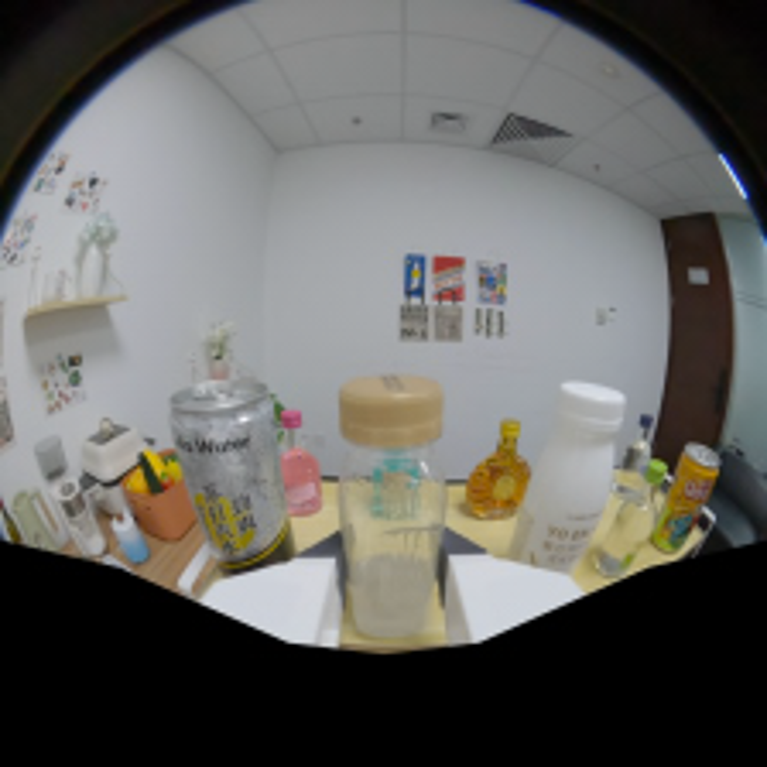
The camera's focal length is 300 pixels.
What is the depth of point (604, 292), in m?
1.761
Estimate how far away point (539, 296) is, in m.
1.808
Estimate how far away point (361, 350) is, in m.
1.947
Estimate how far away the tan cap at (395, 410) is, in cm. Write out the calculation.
Physical size: about 3.2 cm
Endpoints: (340, 410), (439, 410)
Size in the image = 439 - 340 = 99 px
Distance = focal length * physical size / size in the image = 300 * 3.2 / 99 = 9.7 cm
